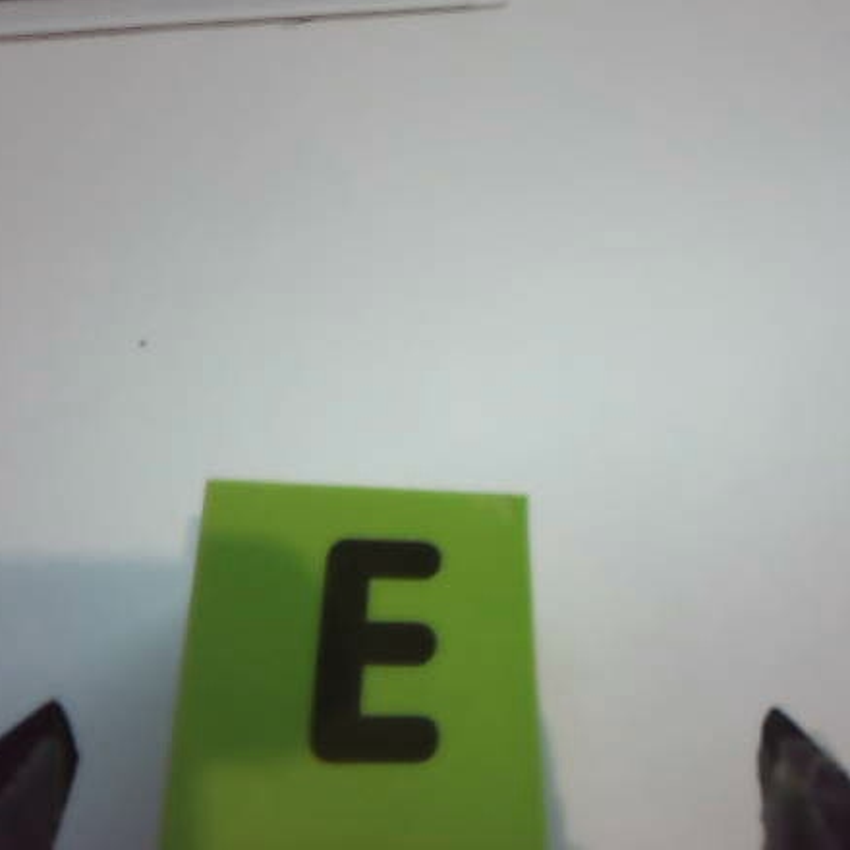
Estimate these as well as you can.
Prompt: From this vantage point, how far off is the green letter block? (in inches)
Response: 4.8 inches

